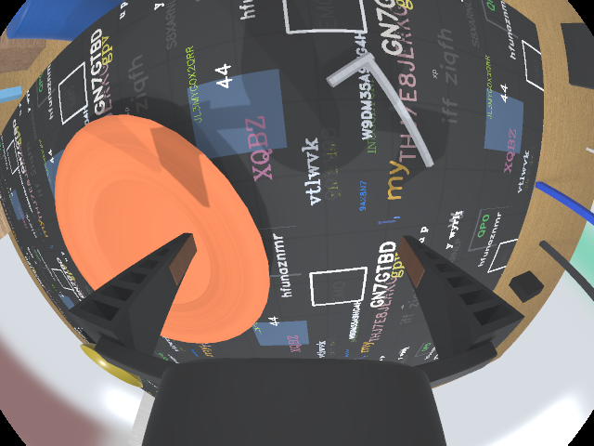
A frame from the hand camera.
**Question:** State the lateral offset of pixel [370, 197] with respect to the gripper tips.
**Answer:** Just about 0.044m to the right.

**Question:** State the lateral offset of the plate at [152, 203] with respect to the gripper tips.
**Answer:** Just about 0.096m to the left.

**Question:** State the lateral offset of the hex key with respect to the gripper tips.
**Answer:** Just about 0.049m to the right.

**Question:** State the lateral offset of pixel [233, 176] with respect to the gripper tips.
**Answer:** Just about 0.037m to the left.

